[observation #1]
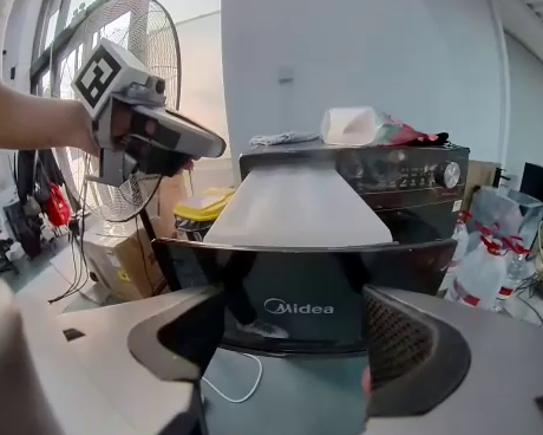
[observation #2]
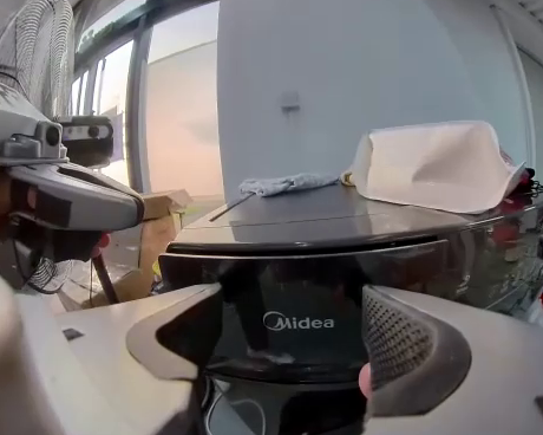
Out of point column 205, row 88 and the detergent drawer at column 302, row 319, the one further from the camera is point column 205, row 88.
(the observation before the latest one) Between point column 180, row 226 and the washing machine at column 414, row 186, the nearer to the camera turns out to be the washing machine at column 414, row 186.
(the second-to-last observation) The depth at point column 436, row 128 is 85.9 cm.
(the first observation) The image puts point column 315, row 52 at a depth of 77.5 cm.
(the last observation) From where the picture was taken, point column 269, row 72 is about 73.8 cm away.
